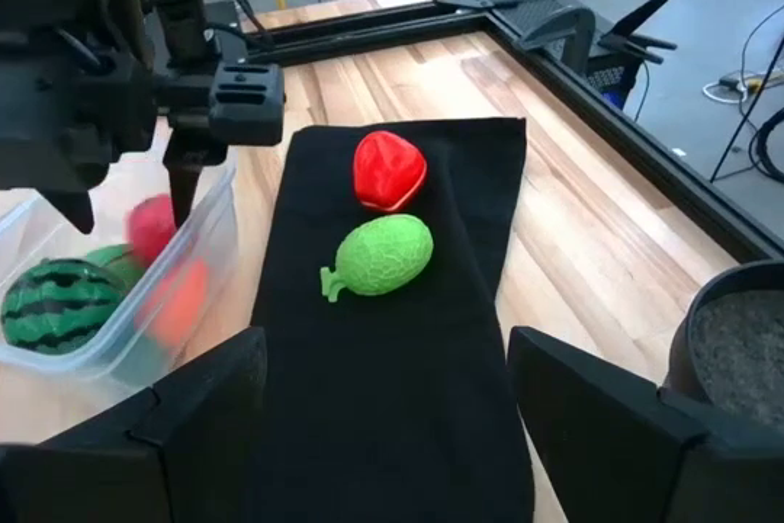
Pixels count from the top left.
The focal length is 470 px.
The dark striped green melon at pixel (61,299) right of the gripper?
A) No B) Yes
A

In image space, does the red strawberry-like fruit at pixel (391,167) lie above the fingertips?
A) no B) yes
B

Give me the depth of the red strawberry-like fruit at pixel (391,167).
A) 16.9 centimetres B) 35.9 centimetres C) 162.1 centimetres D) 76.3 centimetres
B

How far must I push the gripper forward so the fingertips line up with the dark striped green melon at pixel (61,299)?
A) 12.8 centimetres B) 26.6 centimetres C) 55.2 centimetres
A

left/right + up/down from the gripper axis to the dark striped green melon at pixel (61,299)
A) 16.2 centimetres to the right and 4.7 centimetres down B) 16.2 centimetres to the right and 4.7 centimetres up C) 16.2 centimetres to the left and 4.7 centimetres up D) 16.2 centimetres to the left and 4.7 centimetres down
D

